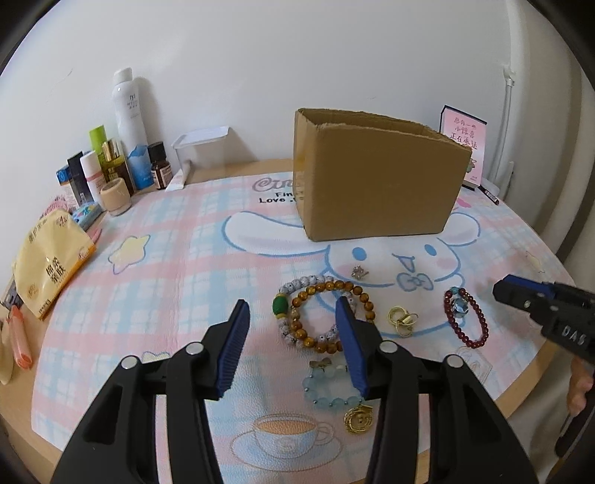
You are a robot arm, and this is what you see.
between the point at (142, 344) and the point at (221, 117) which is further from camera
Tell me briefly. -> The point at (221, 117) is further away.
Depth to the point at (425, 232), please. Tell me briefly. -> The camera is 242 mm from the point at (425, 232).
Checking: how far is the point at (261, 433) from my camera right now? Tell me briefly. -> Looks like 104 mm.
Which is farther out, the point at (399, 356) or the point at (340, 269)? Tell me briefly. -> The point at (340, 269), it's more distant.
